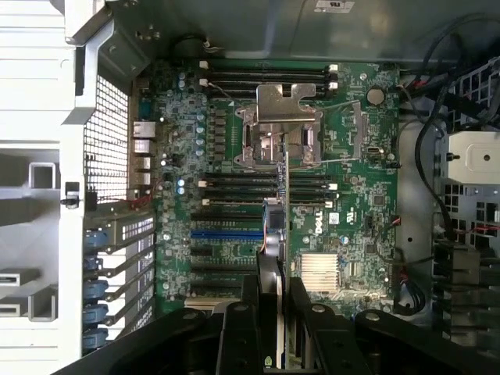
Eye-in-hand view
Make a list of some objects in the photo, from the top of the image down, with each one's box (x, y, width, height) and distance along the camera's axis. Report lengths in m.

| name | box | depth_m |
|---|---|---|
| black cable | [410, 13, 90, 72] | 0.260 |
| black cable | [168, 33, 41, 25] | 0.320 |
| green motherboard | [139, 59, 260, 257] | 0.360 |
| black cable | [400, 63, 50, 14] | 0.362 |
| black cable | [478, 77, 22, 49] | 0.284 |
| black cable | [448, 119, 52, 15] | 0.313 |
| silver heatsink | [301, 253, 37, 39] | 0.357 |

